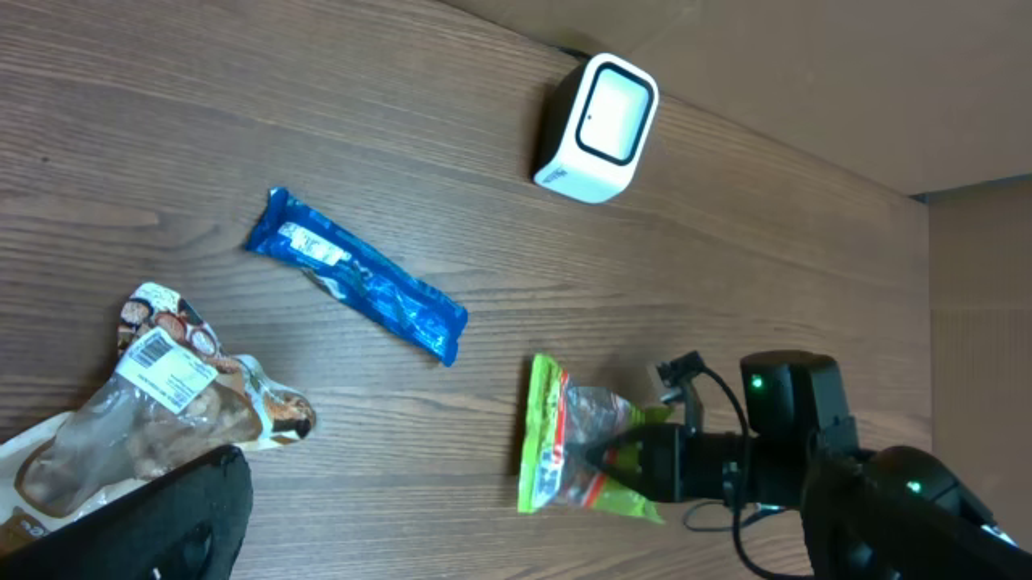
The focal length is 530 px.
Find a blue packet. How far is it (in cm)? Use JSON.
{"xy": [295, 236], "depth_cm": 40.0}
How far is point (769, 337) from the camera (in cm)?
71.2
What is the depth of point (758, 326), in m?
0.701
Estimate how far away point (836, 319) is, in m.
0.790
